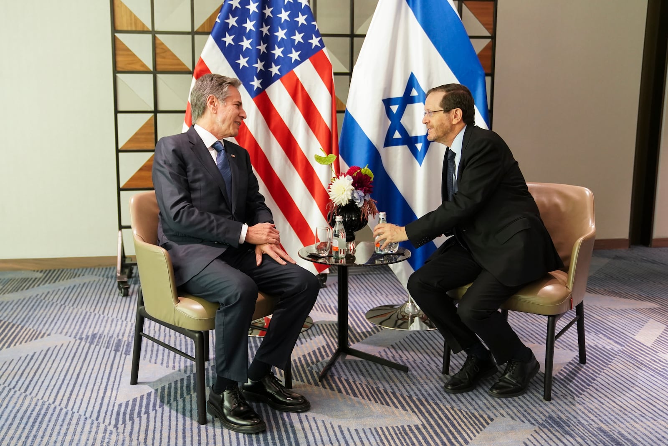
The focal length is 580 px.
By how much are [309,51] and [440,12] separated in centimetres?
89

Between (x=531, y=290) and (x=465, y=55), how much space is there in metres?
1.71

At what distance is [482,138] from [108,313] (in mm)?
2779

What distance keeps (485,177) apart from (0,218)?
423 centimetres

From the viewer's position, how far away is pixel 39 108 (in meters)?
4.93

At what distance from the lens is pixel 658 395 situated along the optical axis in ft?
9.46

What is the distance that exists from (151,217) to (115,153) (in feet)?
6.67

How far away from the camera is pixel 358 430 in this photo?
2539 mm

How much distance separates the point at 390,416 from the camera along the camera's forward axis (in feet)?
8.72

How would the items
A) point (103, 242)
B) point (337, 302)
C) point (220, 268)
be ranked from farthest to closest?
point (103, 242) → point (337, 302) → point (220, 268)

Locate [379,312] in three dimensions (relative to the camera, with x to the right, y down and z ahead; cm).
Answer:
(32, 62, 410)

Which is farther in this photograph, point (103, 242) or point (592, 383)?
point (103, 242)

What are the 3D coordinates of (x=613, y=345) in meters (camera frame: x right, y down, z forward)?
(1.69, 0.74, 3.54)

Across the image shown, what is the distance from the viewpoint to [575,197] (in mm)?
3068

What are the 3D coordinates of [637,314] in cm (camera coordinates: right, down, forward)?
(215, 65, 413)

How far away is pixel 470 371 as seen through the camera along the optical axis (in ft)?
9.68

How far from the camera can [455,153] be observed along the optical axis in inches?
120

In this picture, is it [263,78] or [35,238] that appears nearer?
[263,78]

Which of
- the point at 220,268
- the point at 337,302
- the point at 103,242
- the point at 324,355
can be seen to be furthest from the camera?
the point at 103,242

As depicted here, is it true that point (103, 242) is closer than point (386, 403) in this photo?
No

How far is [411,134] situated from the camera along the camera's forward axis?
3.86 metres

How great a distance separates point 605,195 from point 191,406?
16.6ft

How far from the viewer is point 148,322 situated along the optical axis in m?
3.82
